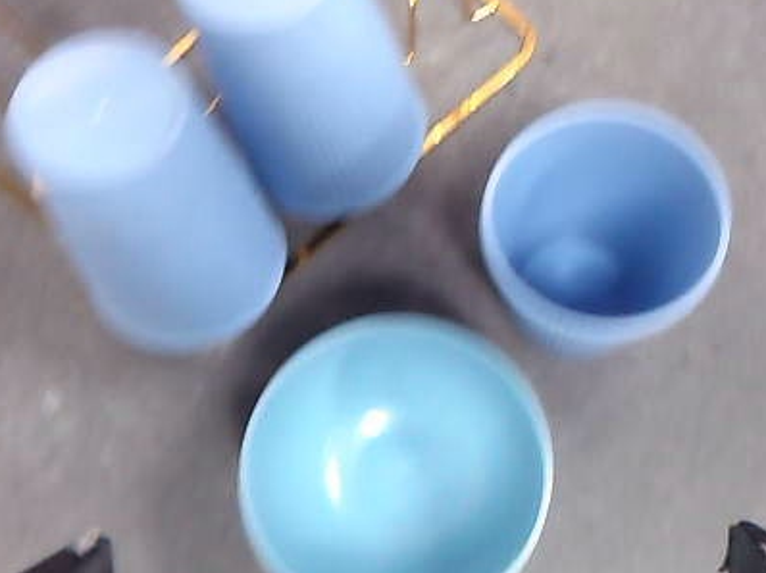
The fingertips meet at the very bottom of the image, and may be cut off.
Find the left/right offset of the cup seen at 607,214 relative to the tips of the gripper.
Approximately 3.1 inches right.

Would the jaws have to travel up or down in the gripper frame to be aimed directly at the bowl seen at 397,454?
Shift down.

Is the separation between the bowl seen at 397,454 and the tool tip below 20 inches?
Yep

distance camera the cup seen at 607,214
The cup seen at 607,214 sits about 14.6 inches away.

